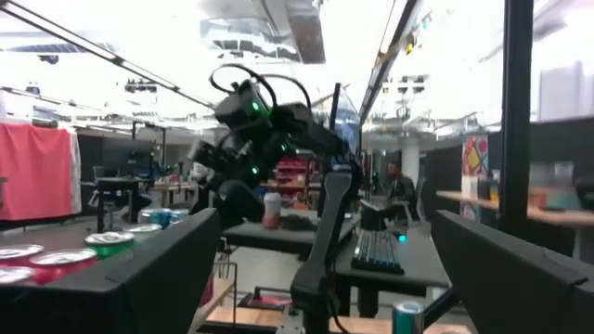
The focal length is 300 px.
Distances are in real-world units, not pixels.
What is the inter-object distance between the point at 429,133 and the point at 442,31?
1682mm

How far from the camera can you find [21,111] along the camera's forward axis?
4.423 metres

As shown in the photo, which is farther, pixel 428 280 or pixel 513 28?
pixel 428 280

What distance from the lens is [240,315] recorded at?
700mm

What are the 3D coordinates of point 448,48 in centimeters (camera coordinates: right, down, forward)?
(194.9, -158.3, 389.9)

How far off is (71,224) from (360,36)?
4.928 metres

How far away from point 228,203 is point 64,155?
531.7 cm

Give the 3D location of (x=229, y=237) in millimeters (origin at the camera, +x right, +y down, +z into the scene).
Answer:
(-246, 237, 1057)

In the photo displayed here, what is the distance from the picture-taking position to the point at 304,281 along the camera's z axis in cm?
58.8

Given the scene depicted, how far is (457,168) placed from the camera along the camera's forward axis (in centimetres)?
424.3

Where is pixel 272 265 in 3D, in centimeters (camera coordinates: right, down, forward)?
(-28.8, 101.6, 317.6)

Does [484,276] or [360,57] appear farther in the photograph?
[360,57]

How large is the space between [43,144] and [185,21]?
2753mm

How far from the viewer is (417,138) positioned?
484.9cm

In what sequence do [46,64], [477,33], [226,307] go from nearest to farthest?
1. [226,307]
2. [477,33]
3. [46,64]

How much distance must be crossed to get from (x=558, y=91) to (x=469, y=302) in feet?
13.633

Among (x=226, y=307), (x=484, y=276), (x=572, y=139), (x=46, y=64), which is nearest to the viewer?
(x=484, y=276)

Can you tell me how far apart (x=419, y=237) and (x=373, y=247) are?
1.317 feet

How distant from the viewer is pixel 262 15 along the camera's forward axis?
3.429 m

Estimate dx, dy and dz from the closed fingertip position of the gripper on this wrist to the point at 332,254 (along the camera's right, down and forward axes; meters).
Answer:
(0.060, 0.160, 0.524)

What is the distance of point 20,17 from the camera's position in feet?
7.843

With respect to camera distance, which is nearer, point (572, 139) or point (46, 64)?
point (572, 139)

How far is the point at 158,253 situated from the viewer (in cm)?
7.0

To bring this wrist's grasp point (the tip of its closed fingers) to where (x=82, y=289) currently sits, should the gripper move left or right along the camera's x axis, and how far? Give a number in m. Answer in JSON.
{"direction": "left", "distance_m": 0.048}

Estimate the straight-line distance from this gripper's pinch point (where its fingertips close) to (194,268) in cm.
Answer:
4.8

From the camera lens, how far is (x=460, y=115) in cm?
454.9

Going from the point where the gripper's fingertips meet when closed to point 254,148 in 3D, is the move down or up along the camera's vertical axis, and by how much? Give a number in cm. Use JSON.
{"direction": "up", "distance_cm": 5.0}
